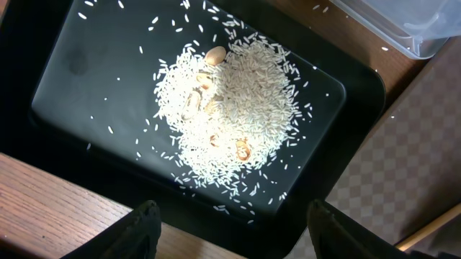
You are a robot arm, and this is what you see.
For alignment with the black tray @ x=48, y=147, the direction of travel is left.
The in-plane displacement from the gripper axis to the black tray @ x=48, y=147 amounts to 6.2 in to the left and 1.1 in down.
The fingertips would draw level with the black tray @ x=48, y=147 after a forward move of 4.0 in.
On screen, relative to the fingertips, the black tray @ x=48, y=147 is higher.
